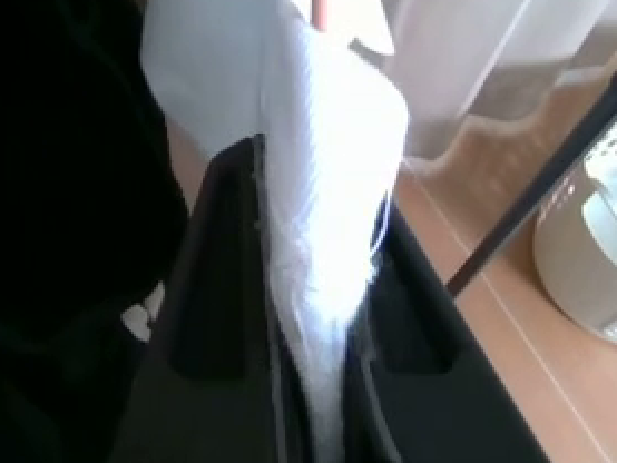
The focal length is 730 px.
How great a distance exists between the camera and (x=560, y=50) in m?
1.00

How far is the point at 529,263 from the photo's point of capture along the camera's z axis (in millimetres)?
1293

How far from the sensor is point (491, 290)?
4.161 feet

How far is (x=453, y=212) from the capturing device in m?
1.30

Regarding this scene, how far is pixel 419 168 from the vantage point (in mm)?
1324

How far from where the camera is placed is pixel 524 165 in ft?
4.41
